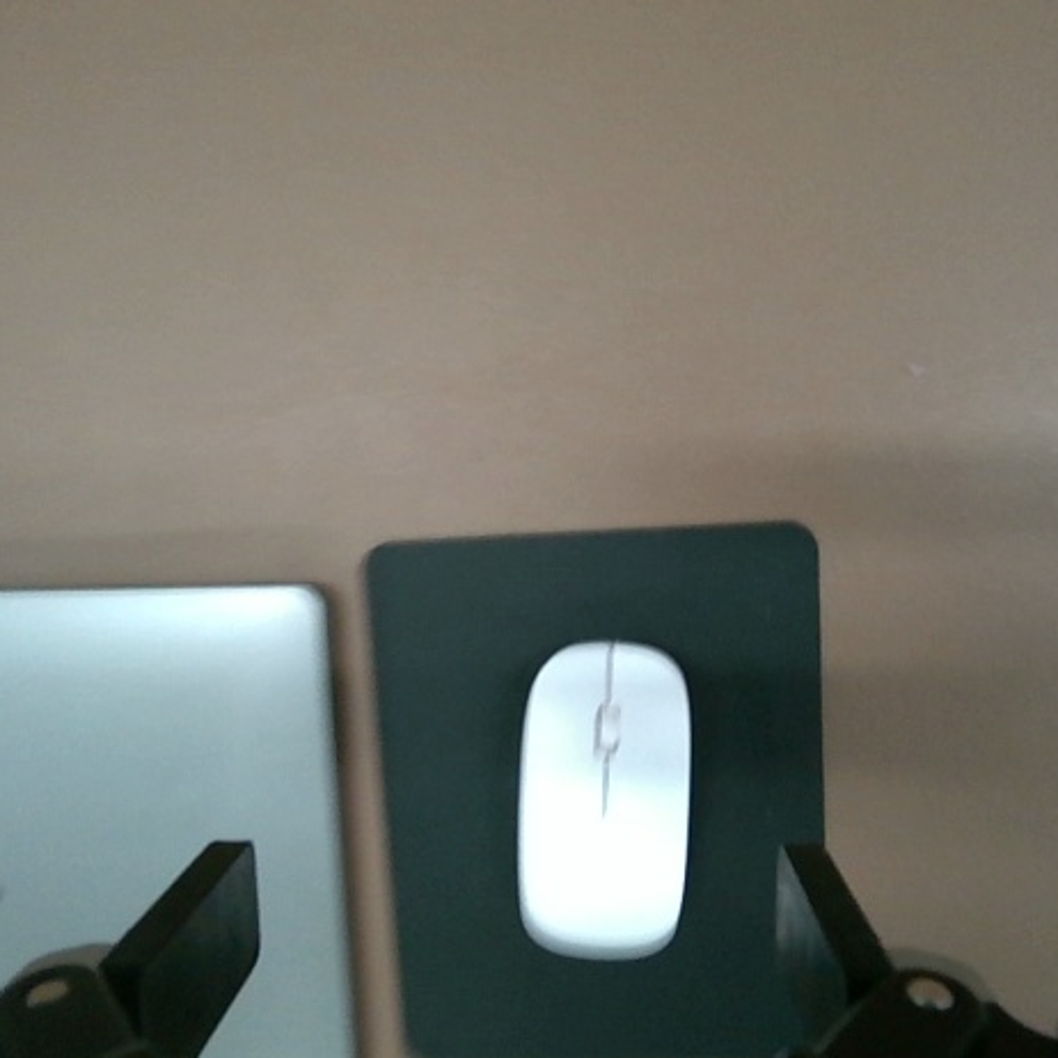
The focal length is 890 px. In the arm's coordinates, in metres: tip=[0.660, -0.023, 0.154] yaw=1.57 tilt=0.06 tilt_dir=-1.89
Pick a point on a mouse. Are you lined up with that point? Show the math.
Mouse: at (608, 733)
Spot straight below the gripper: (568, 703)
Error right in the image ≈ 0.013 m
Error up in the image ≈ -0.010 m
Image right, in the arm's axes = (cos(yaw), sin(yaw)) = (cos(1.57), sin(1.57)) = (0.001, 1.000)
Image up, in the arm's axes = (-sin(yaw), cos(yaw)) = (-1.000, 0.001)
Move = error right × image right + error up × image up = 0.013 × (0.001, 1.000) + (-0.010) × (-1.000, 0.001) = (0.010, 0.013) m
New position = tip + move = (0.660, -0.023) + (0.010, 0.013) = (0.670, -0.010) m
Length of the move = √(0.010² + 0.013²) = 0.016 m
Lined up (within 0.02 m)? 0.016 < 0.02, so yes
